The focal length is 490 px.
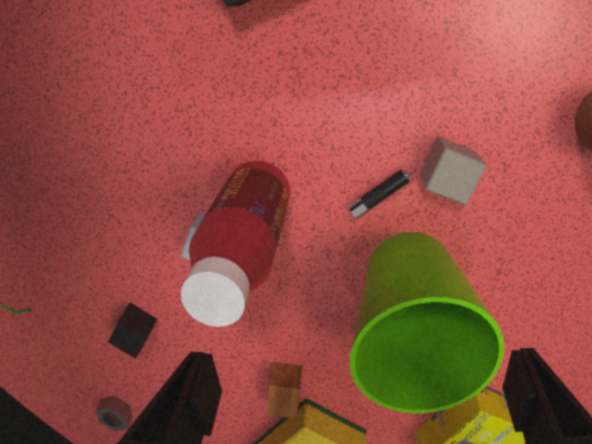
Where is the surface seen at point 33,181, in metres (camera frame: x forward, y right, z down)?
(0.345, -0.208, -0.033)

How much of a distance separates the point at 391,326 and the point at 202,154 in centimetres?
17.7

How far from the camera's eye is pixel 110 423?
439mm

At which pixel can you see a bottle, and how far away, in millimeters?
(236, 243), 231 millimeters

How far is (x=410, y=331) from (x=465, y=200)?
104 mm

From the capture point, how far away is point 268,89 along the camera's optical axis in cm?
29.9

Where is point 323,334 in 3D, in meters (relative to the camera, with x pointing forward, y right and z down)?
(0.379, 0.021, 0.090)

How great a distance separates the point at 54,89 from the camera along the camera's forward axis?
0.31 metres

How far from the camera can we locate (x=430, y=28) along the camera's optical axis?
0.27m

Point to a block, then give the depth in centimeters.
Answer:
(453, 170), 28.0 centimeters

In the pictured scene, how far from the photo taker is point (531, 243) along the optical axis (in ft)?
1.07

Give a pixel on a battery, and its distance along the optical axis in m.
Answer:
[379,193], 0.312 m

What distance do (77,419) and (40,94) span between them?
343 mm

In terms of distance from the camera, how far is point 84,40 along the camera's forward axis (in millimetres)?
295

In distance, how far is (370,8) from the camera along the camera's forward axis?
27.1cm

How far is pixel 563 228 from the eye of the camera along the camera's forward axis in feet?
1.04

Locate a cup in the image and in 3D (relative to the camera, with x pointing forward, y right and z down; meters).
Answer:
(421, 337), at (0.324, 0.087, 0.081)
